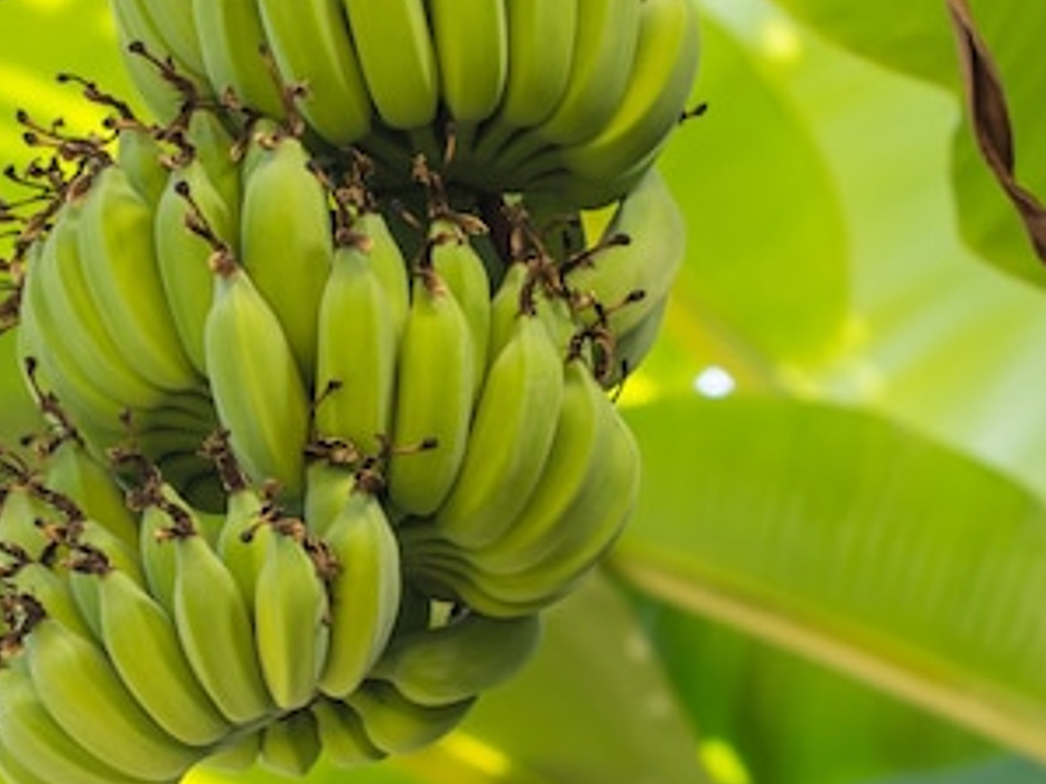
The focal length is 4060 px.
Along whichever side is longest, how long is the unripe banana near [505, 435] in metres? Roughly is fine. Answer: 0.1 metres
